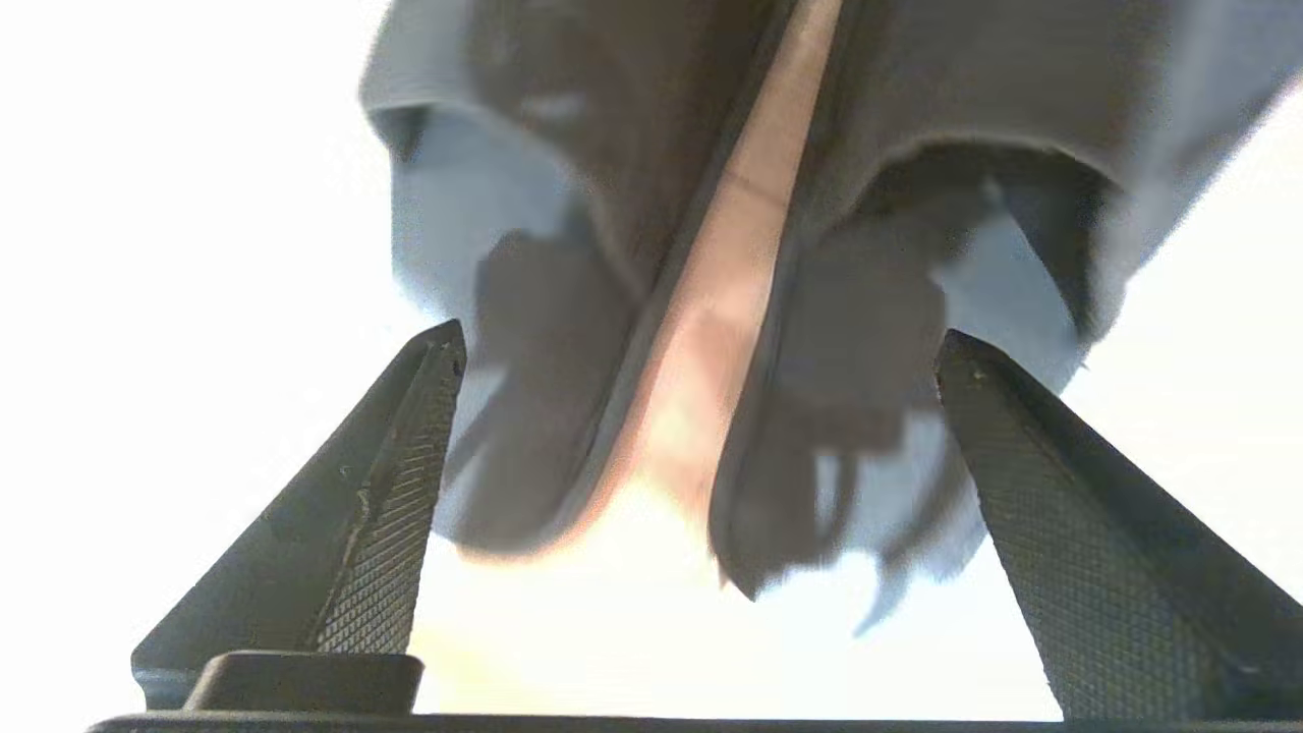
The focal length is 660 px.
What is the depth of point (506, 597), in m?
0.221
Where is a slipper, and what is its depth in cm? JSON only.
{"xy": [558, 108], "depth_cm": 16.0}
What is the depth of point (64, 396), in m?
0.225
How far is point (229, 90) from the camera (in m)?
0.191
